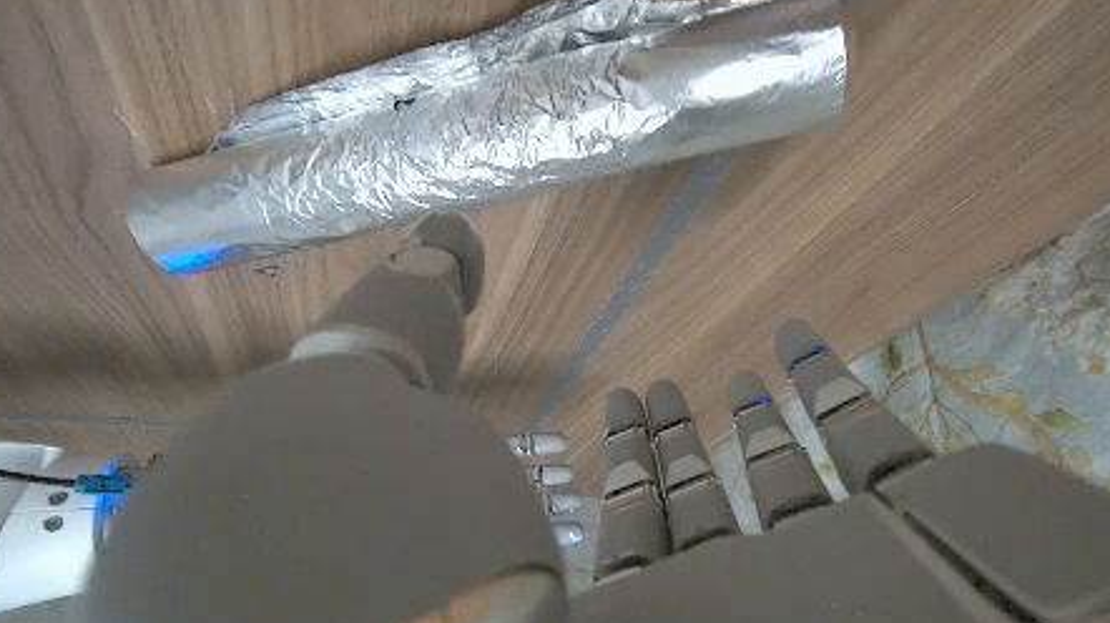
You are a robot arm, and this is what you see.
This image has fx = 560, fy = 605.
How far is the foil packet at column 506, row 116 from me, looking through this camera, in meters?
0.215 m
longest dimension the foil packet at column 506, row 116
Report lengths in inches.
11.5 in
